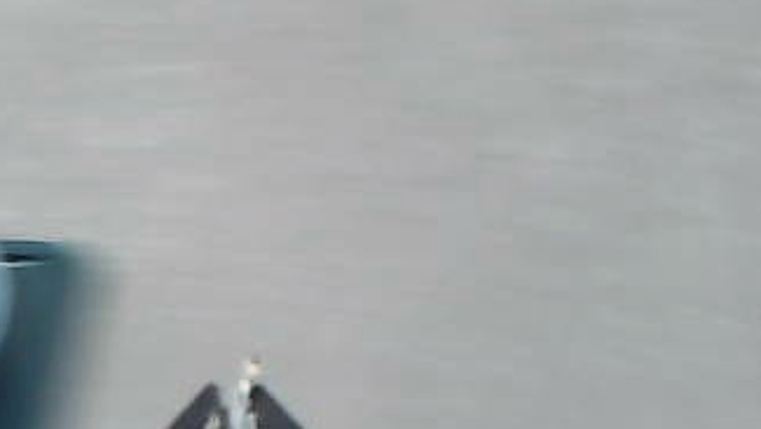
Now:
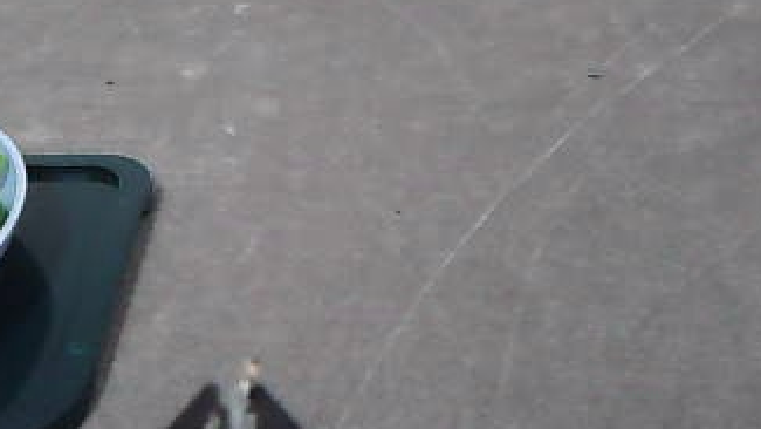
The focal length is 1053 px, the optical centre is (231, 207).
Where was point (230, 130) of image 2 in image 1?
[175, 210]
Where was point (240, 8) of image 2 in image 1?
[183, 70]
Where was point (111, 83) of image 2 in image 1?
[62, 154]
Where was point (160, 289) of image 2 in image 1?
[112, 383]
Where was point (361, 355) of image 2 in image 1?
out of view
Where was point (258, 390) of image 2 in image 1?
on the gripper
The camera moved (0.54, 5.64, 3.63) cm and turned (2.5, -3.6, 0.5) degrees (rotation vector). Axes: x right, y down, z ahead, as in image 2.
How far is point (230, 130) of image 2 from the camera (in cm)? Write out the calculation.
Match in image 1: (175, 210)
Lens distortion: small
Corrected for the turn = (175, 210) rotated by (-2.5, 3.6, -0.5) degrees = (241, 256)
Disparity in y = 256 - 130 = 126 px
Pixels from centre = 256 - 207 = 49 px
Depth = (focal length * move down - pixels from centre * move ahead) / disparity = (1053 * 5.64 - 49 * 3.63) / 126 = (5938.92 - 177.87) / 126 = 5761.05 / 126 = 45.7 cm
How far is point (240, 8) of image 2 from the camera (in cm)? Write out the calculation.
Match in image 1: (183, 70)
Lens distortion: small
Corrected for the turn = (183, 70) rotated by (-2.5, 3.6, -0.5) degrees = (248, 117)
Disparity in y = 117 - 8 = 109 px
Pixels from centre = 117 - 207 = -90 px
Depth = (focal length * move down - pixels from centre * move ahead) / disparity = (1053 * 5.64 - (-90) * 3.63) / 109 = (5938.92 - (-326.7)) / 109 = 6265.62 / 109 = 57.5 cm
